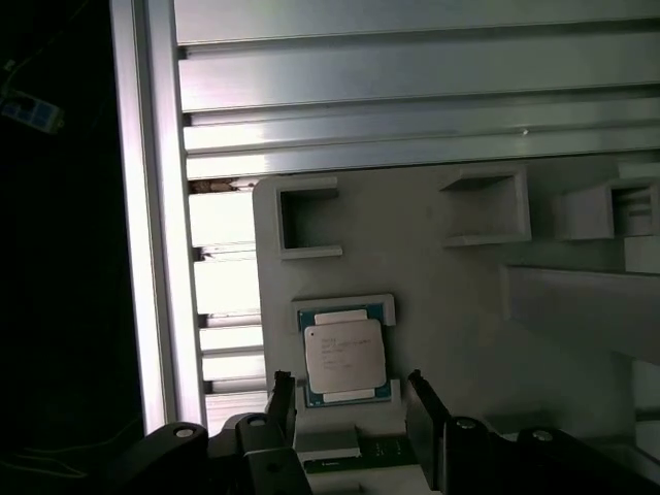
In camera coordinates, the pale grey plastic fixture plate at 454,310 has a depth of 23.7 cm.
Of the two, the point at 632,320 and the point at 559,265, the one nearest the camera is the point at 632,320.
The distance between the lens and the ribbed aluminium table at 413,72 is 24.2 cm.
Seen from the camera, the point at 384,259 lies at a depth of 23.6 cm.
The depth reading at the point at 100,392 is 106.9 cm.
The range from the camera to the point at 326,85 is 24.1 cm.
